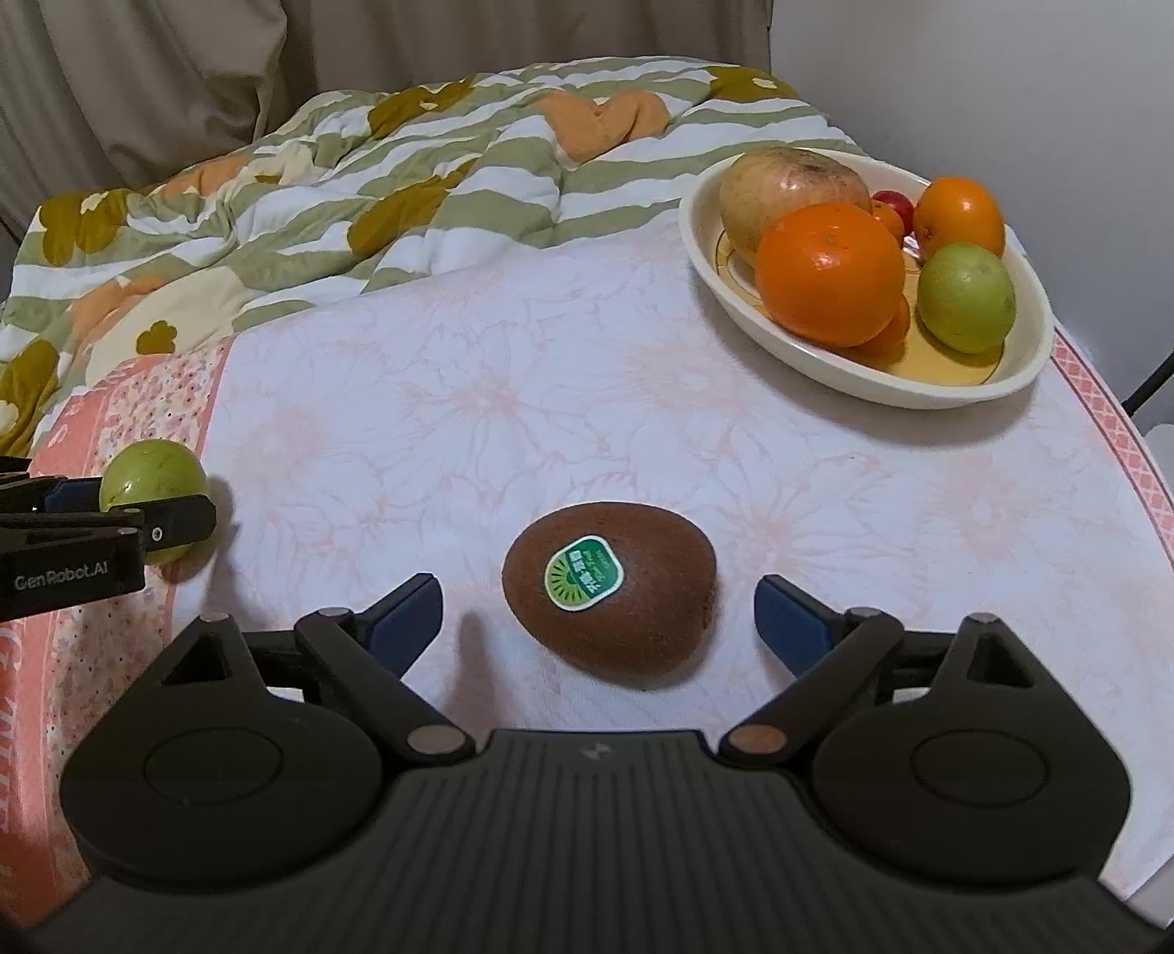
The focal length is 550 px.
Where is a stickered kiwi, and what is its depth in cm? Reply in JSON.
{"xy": [610, 583], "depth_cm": 14.0}
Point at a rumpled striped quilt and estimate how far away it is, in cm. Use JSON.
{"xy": [330, 213], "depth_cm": 64.8}
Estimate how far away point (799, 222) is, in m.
0.178
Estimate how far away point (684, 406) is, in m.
0.219
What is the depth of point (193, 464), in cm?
18.9
